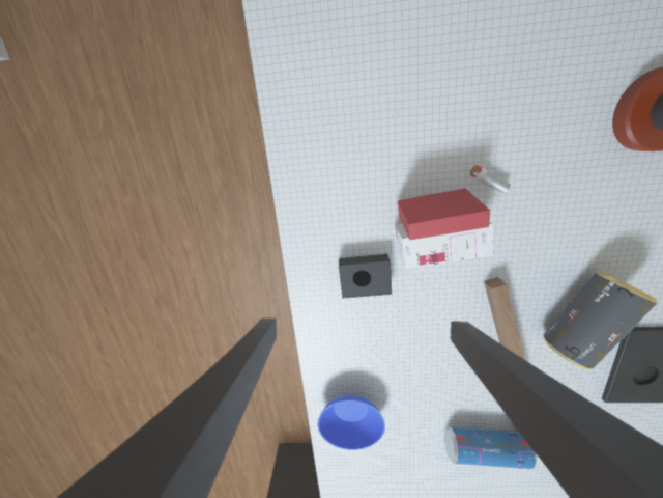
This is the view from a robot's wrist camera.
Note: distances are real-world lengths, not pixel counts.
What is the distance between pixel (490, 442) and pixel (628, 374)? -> 238mm.
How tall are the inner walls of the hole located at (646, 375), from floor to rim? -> 7mm.
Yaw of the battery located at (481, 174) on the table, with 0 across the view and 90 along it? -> 27 deg.
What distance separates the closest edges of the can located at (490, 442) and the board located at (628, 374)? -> 132mm.
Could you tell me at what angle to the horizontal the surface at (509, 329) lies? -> 0 deg.
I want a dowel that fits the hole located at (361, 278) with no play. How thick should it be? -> 26mm.
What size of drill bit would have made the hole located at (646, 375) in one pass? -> 37mm.
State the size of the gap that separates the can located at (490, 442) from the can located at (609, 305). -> 174mm.
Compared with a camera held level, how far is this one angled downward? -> 70 deg.
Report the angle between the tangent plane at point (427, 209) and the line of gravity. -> 11 deg.
